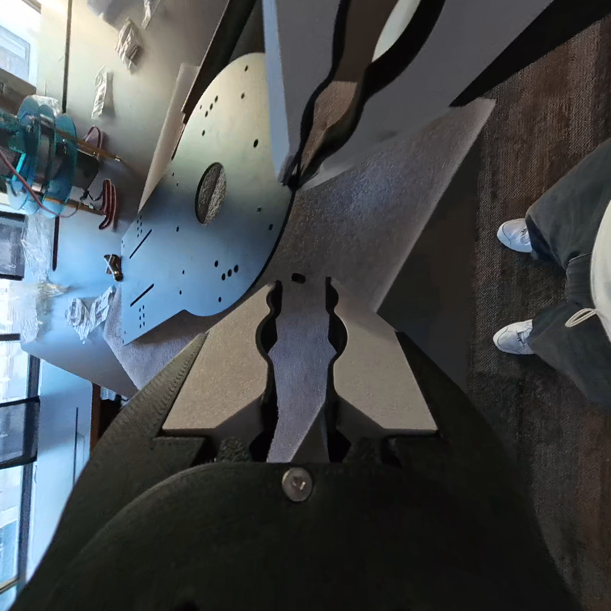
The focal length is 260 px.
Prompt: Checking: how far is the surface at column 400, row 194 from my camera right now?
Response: Roughly 14.1 centimeters.

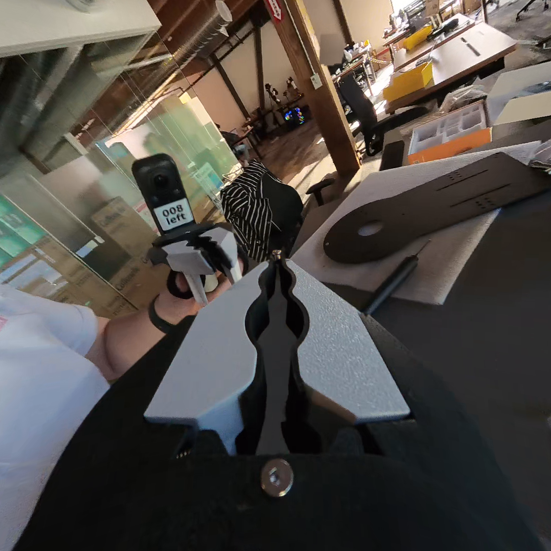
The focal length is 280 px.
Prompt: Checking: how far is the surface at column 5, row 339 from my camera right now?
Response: Roughly 29.3 centimeters.

